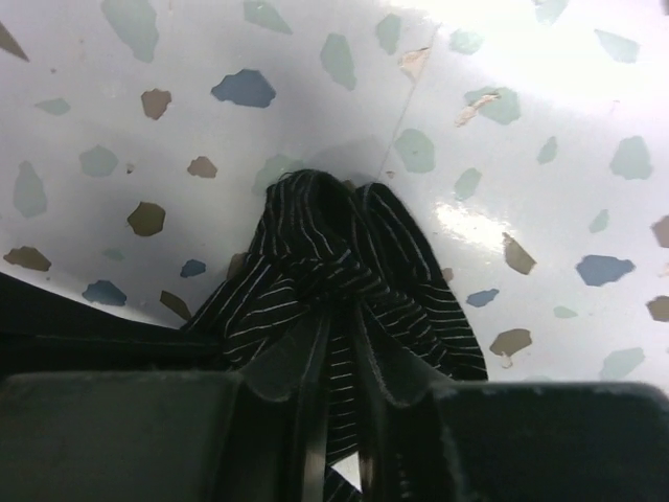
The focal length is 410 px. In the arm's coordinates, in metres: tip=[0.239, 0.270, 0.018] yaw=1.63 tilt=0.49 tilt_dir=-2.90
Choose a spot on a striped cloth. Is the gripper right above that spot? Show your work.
Striped cloth: pixel (332, 246)
Where the gripper would land: (339, 306)
Offset right in the picture ≈ -0.001 m
Offset up in the picture ≈ 0.028 m
Picture right, in the arm's axes = (cos(yaw), sin(yaw)) = (cos(1.63), sin(1.63)) = (-0.059, 0.998)
Picture up, in the arm's axes = (-sin(yaw), cos(yaw)) = (-0.998, -0.059)
Move = offset right · picture right + offset up · picture up = -0.001 · (-0.059, 0.998) + 0.028 · (-0.998, -0.059) = (-0.028, -0.003) m
New position = tip + move = (0.239, 0.270) + (-0.028, -0.003) = (0.211, 0.267) m
Length of the move = √((-0.028)² + (-0.003)²) = 0.028 m
Lined up (within 0.02 m)? 0.028 ≥ 0.02, so no
